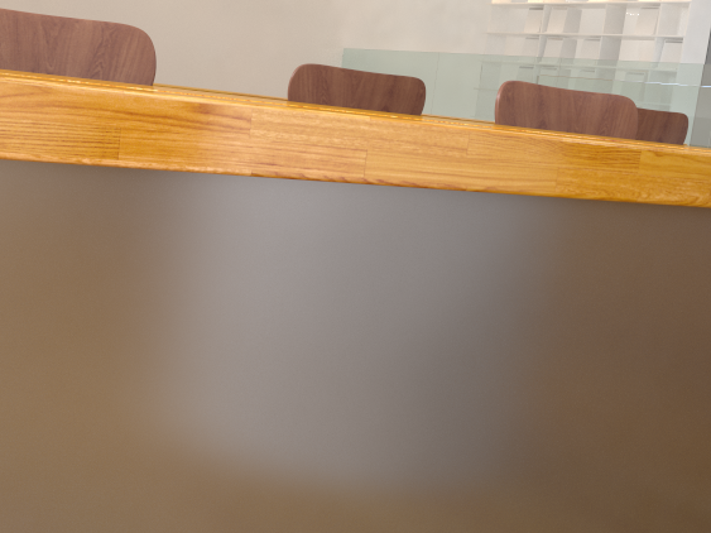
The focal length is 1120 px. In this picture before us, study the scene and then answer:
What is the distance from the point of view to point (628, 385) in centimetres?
105

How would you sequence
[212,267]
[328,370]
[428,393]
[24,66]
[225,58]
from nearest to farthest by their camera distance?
1. [212,267]
2. [328,370]
3. [428,393]
4. [24,66]
5. [225,58]

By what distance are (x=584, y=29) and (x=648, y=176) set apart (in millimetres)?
15698

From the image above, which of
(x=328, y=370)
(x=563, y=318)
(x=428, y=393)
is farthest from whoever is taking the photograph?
(x=563, y=318)

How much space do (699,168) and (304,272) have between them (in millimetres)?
416

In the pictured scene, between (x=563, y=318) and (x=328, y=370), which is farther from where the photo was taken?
(x=563, y=318)

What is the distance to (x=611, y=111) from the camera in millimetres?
2326

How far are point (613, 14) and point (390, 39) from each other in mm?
3149

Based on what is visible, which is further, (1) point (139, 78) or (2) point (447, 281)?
(1) point (139, 78)

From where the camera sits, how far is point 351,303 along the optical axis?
0.85m

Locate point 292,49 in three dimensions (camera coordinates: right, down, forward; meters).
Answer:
(-0.76, -2.59, 13.37)

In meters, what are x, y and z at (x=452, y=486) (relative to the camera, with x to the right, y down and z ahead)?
(0.08, 0.18, 0.94)

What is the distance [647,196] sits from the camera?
100cm

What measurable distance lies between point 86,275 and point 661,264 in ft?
1.82

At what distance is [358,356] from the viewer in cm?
86

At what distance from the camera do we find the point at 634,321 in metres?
1.04

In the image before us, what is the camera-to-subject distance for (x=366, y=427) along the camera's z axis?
0.88 m

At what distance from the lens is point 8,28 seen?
1553 millimetres

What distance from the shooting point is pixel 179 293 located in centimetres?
76

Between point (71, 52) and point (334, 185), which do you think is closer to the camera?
point (334, 185)

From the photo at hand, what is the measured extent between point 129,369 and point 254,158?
17 cm

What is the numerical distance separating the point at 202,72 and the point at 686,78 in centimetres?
549

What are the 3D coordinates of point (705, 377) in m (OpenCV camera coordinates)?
(0.34, 0.11, 1.11)
